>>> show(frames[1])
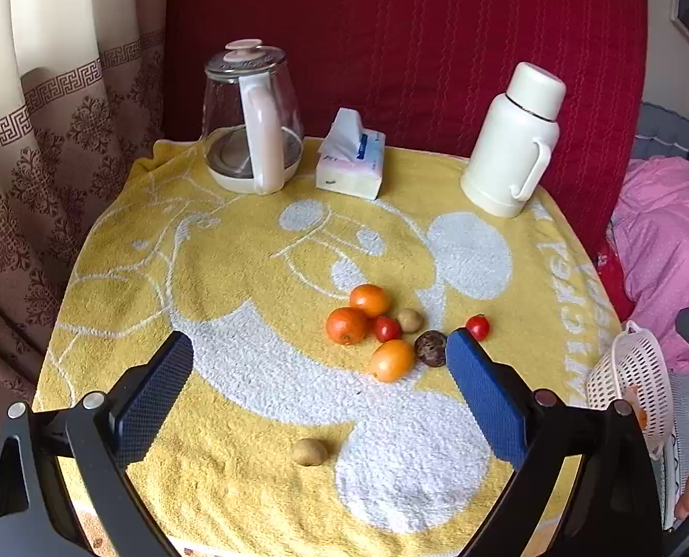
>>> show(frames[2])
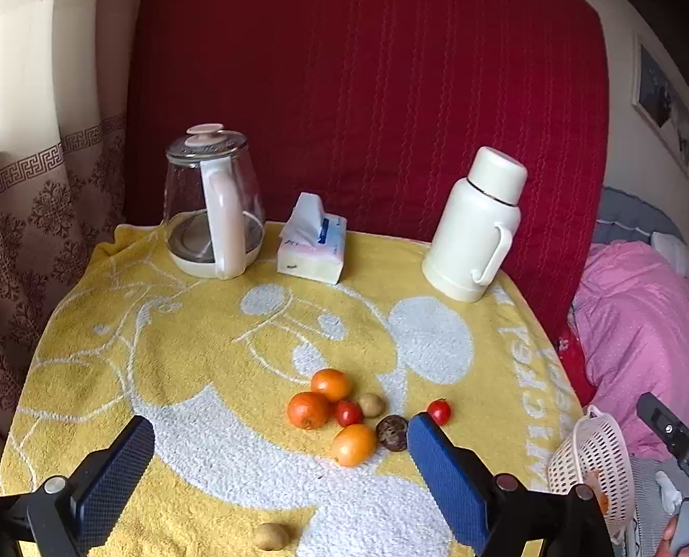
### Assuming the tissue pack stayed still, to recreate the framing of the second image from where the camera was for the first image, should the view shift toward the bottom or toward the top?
toward the top

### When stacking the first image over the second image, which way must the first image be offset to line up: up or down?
down

